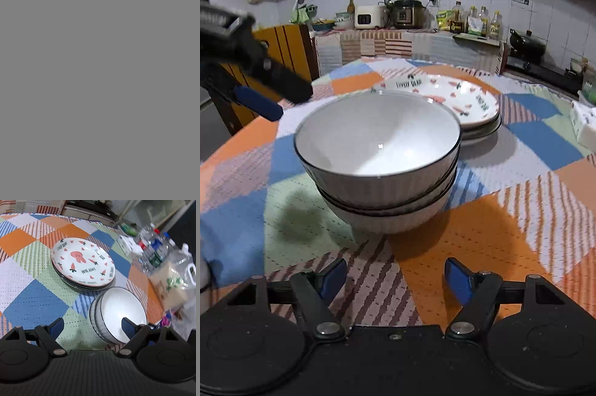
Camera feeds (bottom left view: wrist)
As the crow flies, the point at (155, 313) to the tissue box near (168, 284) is 5.1 inches.
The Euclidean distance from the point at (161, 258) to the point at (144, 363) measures 20.8 inches.
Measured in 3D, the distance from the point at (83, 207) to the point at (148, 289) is 49.5 inches.
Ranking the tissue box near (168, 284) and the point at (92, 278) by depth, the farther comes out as the tissue box near (168, 284).
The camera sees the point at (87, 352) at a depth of 2.4 inches.
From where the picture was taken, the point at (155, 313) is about 16.5 inches away.
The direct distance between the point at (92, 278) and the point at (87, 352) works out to 10.5 inches.
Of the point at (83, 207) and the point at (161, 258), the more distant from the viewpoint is the point at (83, 207).
